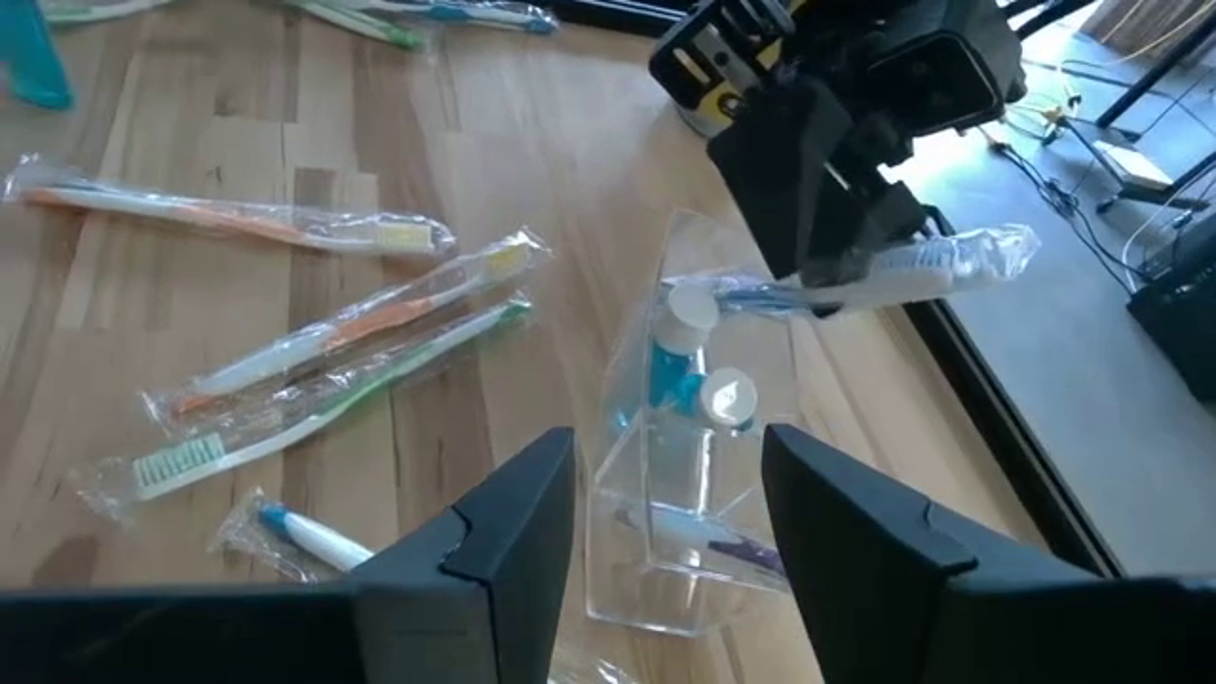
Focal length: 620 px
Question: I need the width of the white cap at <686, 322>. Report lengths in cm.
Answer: 2.0cm.

